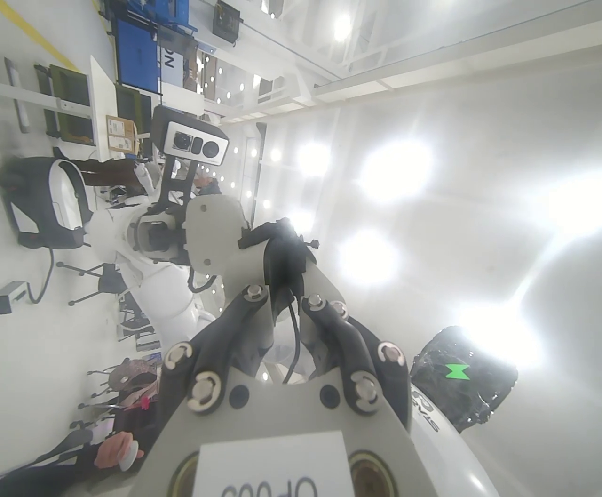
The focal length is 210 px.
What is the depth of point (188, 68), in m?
4.96
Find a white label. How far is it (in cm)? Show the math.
Pixel: (310, 465)
Edge pixels: (198, 464), (348, 464)
Span in pixels = 348 - 198 = 150 px
Actual span ≈ 3.6 cm
Distance from the camera = focal length × actual span / span in pixels = 210 × 3.6 / 150 = 5.0 cm
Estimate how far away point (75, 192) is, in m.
1.66
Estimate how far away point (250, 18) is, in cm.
417.7
